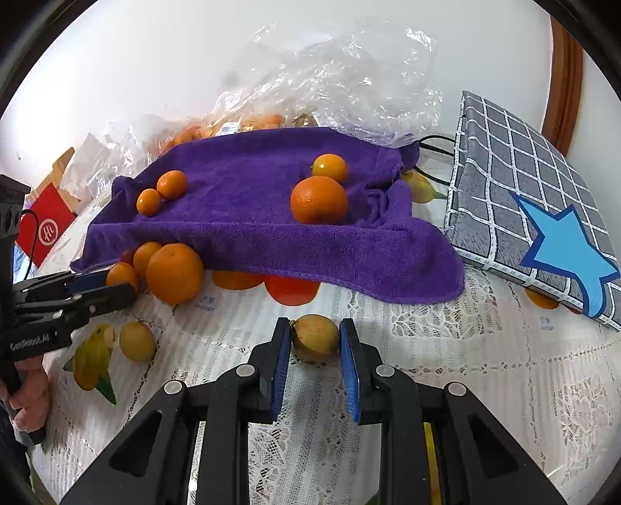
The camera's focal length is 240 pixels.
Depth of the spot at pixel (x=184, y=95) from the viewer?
39.0 centimetres

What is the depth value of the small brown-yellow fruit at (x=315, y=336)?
10.7 centimetres

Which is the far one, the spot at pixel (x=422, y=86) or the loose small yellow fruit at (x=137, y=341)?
the spot at pixel (x=422, y=86)

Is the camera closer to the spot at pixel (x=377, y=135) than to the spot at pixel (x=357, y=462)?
nope

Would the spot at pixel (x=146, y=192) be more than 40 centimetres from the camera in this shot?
nope

